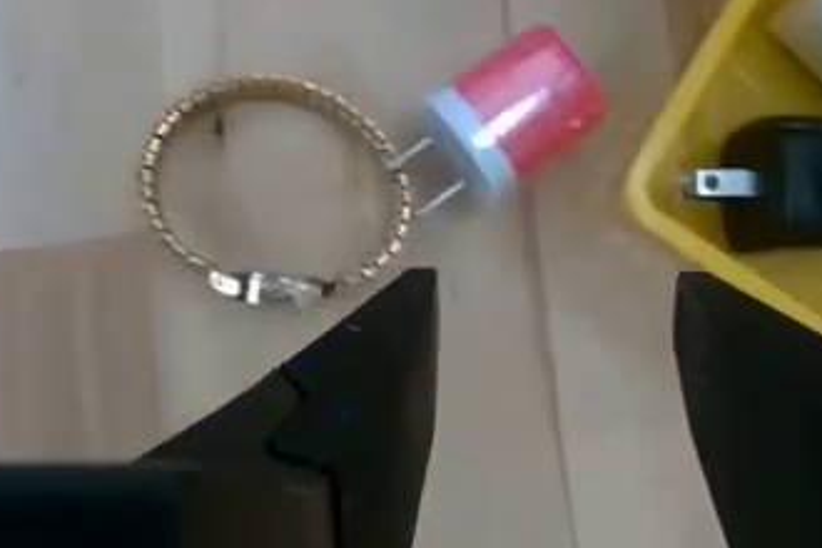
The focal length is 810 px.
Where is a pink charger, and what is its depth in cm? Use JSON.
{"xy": [521, 103], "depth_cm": 18.3}
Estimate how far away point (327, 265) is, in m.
0.200
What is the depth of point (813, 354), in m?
0.079
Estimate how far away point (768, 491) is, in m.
0.078
